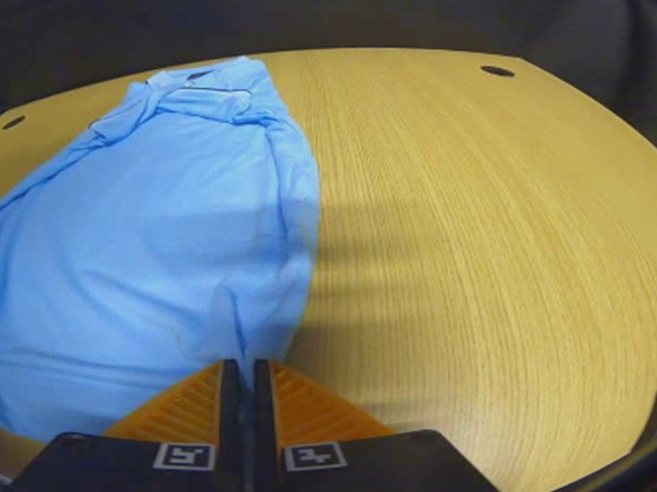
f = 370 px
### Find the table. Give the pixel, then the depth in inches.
(530, 261), 8 in

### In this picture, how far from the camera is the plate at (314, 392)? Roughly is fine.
not in this picture

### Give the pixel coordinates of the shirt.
(152, 261)

